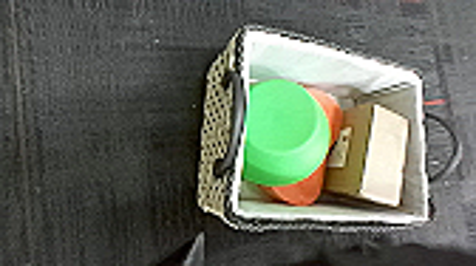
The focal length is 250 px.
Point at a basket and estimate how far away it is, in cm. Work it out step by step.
Pixel: (219, 134)
Edge pixels: (313, 38), (313, 227)
Size in pixels = 227 - 38 = 189 px
Physical size ≈ 28.6 cm
Distance from the camera = focal length · physical size / size in pixels = 250 · 28.6 / 189 = 37.8 cm
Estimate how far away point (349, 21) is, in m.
0.67
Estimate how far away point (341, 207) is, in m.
0.47
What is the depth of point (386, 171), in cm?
45.0
